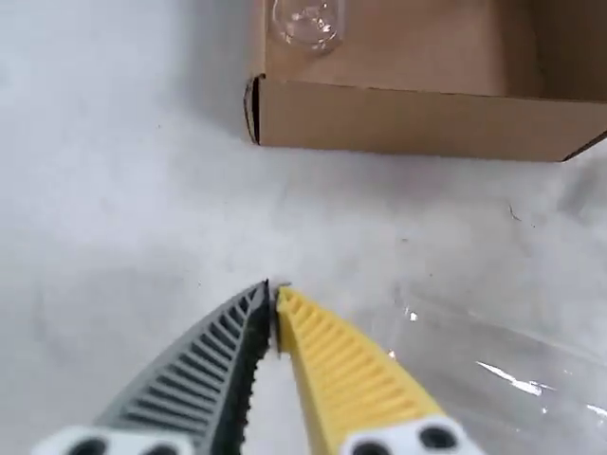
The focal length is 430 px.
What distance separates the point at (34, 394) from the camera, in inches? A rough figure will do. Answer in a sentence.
That's 6 inches.
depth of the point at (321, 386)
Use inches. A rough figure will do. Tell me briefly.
Depth: 4 inches.
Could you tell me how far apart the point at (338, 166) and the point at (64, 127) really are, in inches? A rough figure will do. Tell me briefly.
Estimated: 5 inches.
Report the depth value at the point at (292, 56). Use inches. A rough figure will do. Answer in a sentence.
It's roughly 8 inches from the lens.
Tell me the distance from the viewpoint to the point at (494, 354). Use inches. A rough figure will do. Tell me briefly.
Approximately 7 inches.
